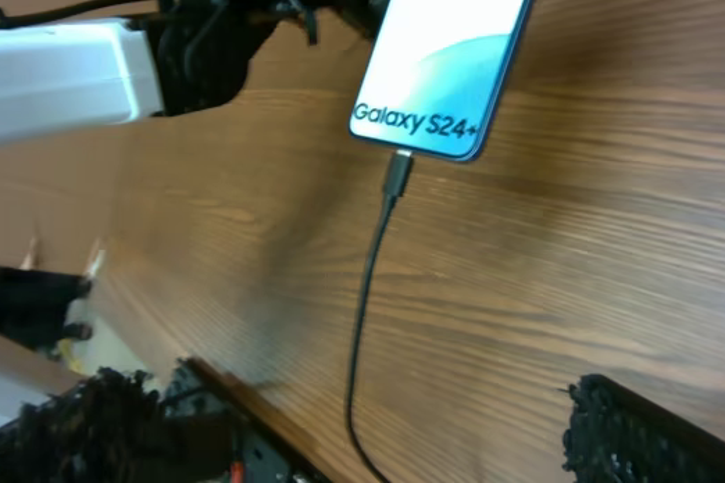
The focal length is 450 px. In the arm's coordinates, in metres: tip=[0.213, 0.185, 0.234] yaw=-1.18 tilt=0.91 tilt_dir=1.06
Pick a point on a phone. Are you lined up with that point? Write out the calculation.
Phone: pixel (453, 25)
Going straight down, the gripper lands at: (608, 362)
Offset right in the image ~ -0.015 m
Offset up in the image ~ 0.151 m
Image right, in the arm's axes = (cos(yaw), sin(yaw)) = (cos(-1.18), sin(-1.18)) = (0.381, -0.925)
Image up, in the arm's axes = (-sin(yaw), cos(yaw)) = (0.925, 0.381)
Move = offset right * image right + offset up * image up = -0.015 * (0.381, -0.925) + 0.151 * (0.925, 0.381) = (0.134, 0.071) m
New position = tip + move = (0.213, 0.185) + (0.134, 0.071) = (0.347, 0.256) m
Distance to move = sqrt(0.134**2 + 0.071**2) = 0.152 m
Lined up (within 0.02 m)? 0.152 >= 0.02, so no
